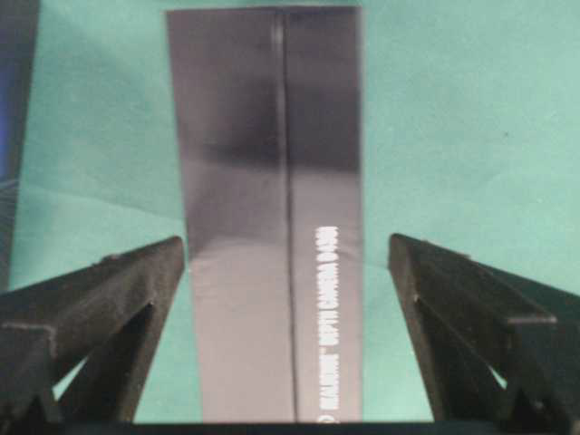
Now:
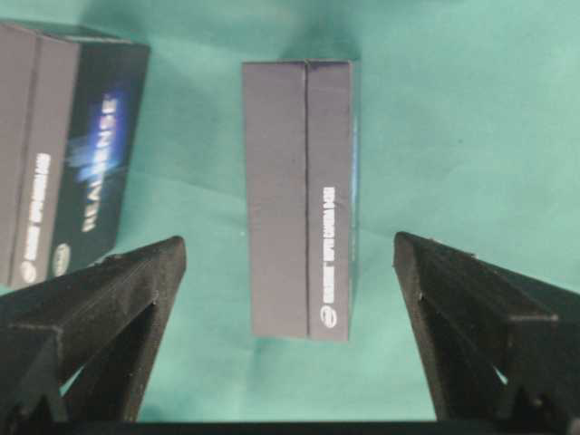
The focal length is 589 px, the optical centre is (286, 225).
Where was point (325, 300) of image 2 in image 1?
[325, 406]
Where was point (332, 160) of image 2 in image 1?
[332, 182]
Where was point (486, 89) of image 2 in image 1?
[547, 56]
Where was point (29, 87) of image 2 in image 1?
out of view
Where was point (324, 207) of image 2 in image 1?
[320, 261]
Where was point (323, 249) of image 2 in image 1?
[320, 327]
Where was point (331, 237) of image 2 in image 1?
[332, 308]
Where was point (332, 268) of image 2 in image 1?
[334, 357]
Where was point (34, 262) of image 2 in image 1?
out of view
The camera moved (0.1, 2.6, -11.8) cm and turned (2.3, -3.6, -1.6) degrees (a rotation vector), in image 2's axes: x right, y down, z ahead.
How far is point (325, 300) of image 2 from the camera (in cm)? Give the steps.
Match in image 1: (325, 406)
Lens distortion: small
Without the rotation = (325, 406) rotated by (-2.3, 3.6, 1.6) degrees = (358, 435)
Shift in y = 435 - 300 = 135 px
Pixels from centre = 435 - 225 = 210 px
Depth = (focal length × move down - pixels from centre × move ahead) / shift = (589 × 2.6 - 210 × (-11.8)) / 135 = (1531.4 - (-2478)) / 135 = 4009.4 / 135 = 29.7 cm
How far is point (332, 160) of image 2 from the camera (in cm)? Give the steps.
Match in image 1: (332, 182)
Lens distortion: small
Without the rotation = (332, 182) rotated by (-2.3, 3.6, 1.6) degrees = (370, 207)
Shift in y = 207 - 160 = 47 px
Pixels from centre = 207 - 225 = -18 px
Depth = (focal length × move down - pixels from centre × move ahead) / shift = (589 × 2.6 - (-18) × (-11.8)) / 47 = (1531.4 - 212.4) / 47 = 1319 / 47 = 28.1 cm
